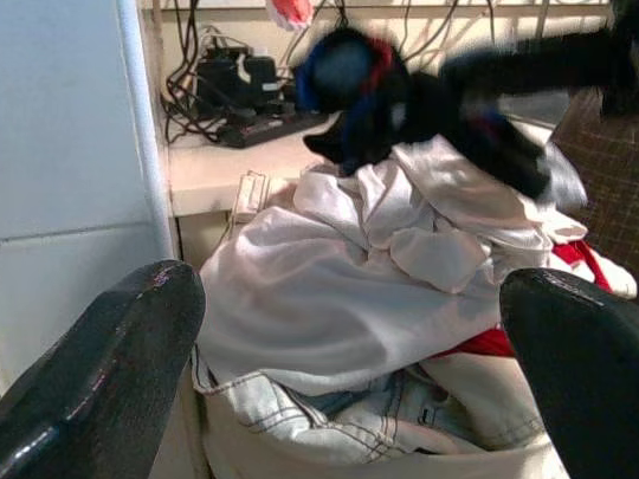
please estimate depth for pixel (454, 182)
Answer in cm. 35.5 centimetres
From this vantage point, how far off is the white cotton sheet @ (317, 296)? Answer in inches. 12.1 inches
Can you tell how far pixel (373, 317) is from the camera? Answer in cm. 29.1 centimetres
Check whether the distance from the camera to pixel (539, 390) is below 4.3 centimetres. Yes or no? no
